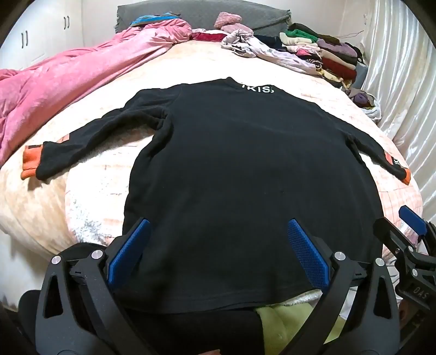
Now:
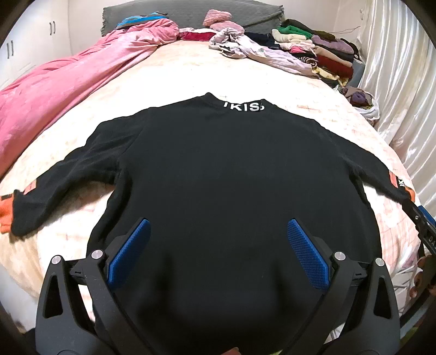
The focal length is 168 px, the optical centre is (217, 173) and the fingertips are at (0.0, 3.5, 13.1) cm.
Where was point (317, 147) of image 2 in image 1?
[317, 120]
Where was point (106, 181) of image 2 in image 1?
[151, 124]
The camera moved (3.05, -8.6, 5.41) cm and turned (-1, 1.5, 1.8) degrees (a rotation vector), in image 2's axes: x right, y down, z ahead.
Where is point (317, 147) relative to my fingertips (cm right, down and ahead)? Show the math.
Match in image 1: (317, 120)
Lens distortion: too large to triangulate
Depth ≈ 27.7 cm
Right of the camera ≈ 19.0 cm
Down from the camera ≈ -5.1 cm
Offset = (right, down, depth) − fingertips = (19.0, -5.1, 27.7) − (0.0, 3.5, 13.1) = (19.0, -8.6, 14.6) cm
Between the fingers? no
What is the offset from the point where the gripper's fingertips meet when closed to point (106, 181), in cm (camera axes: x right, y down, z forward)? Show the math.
Match in image 1: (151, 124)
Lens distortion: too large to triangulate
Depth ≈ 17.9 cm
Right of the camera ≈ -14.1 cm
Down from the camera ≈ 0.9 cm
Offset = (right, down, depth) − fingertips = (-14.1, 0.9, 17.9) − (0.0, 3.5, 13.1) = (-14.1, -2.6, 4.8) cm
Between the fingers? no
